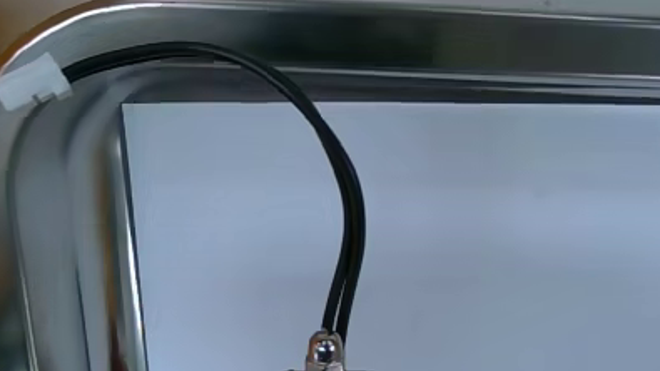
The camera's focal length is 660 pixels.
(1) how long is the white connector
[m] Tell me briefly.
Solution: Roughly 0.012 meters at its longest.
